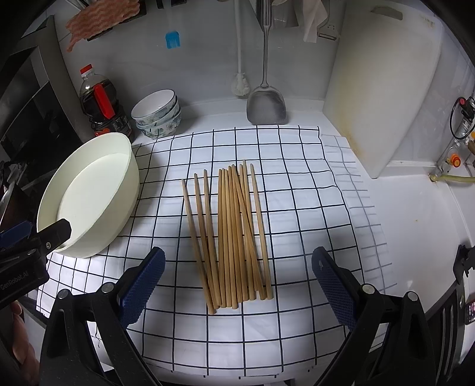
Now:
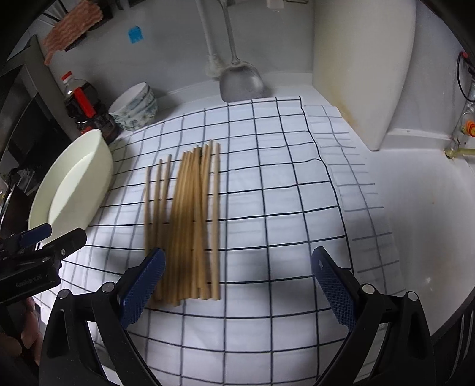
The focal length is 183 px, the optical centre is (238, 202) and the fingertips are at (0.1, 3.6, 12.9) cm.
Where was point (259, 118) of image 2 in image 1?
[285, 144]
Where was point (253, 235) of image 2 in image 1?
[293, 246]
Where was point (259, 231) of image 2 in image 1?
[297, 243]
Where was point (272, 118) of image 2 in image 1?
[295, 144]
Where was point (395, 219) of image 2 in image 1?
[389, 233]
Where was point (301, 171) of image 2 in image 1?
[323, 195]
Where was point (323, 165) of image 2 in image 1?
[339, 191]
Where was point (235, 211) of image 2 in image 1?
[276, 227]
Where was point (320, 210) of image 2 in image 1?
[338, 227]
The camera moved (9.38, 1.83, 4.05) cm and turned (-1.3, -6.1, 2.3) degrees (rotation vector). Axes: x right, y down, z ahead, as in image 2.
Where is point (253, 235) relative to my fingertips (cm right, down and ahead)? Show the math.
In image 1: (293, 246)
Lens distortion: too large to triangulate
Depth by eye ≈ 21.0 cm
Right of the camera = (x - centre x) · depth / focal length = (253 - 238) · 21.0 / 183 = 1.7 cm
Down from the camera = (y - centre y) · depth / focal length = (235 - 202) · 21.0 / 183 = 3.8 cm
Offset = (right, down, depth) - fingertips = (1.7, 3.8, 21.0) - (0.1, 3.6, 12.9) = (1.6, 0.2, 8.1) cm
Would closing now pinch that exact spot? no
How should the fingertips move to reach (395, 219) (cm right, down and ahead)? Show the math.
In image 1: (389, 233)
Lens distortion: too large to triangulate
Depth by eye ≈ 18.2 cm
Right of the camera ≈ 21.7 cm
Down from the camera ≈ 2.3 cm
Offset = (right, down, depth) - fingertips = (21.7, 2.3, 18.2) - (0.1, 3.6, 12.9) = (21.6, -1.3, 5.3) cm
Would closing now pinch that exact spot? no
